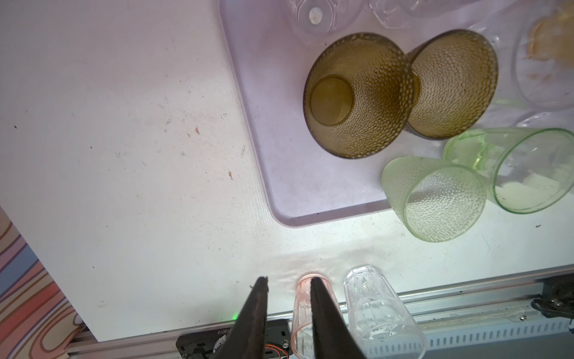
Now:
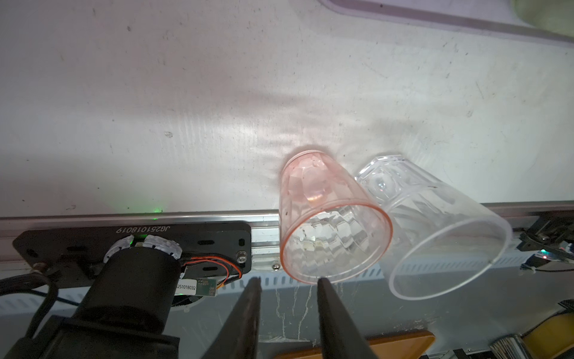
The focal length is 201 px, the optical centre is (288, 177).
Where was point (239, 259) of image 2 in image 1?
[283, 345]
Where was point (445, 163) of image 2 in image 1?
[406, 263]
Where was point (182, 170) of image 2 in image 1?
[245, 296]
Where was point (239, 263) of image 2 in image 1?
[284, 347]
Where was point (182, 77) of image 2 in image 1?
[240, 259]
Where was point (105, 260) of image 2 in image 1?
[215, 352]
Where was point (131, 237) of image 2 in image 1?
[224, 336]
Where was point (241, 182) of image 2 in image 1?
[276, 297]
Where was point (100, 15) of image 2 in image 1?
[210, 248]
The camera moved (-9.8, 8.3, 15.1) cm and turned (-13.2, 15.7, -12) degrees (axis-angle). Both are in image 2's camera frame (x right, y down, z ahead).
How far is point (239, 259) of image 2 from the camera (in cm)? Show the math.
Same point in image 1: (283, 345)
Lens distortion: small, but non-square pixels can throw off triangulation
Estimated depth ≈ 21.7 cm
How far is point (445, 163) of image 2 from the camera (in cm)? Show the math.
Same point in image 1: (406, 263)
Lens distortion: small
With the camera's turn undone = (406, 263) rotated by (13.2, -15.7, 12) degrees = (323, 220)
Disparity in x = 323 − 445 = -122 px
Pixels from centre = 323 − 288 = 35 px
Depth = (focal length × move right − pixels from centre × move ahead) ÷ disparity = (201 × (-9.8) − 35 × 15.1) ÷ (-122) = (-1969.8 − 528.5) ÷ (-122) = -2498.3 ÷ (-122) = 20.5 cm
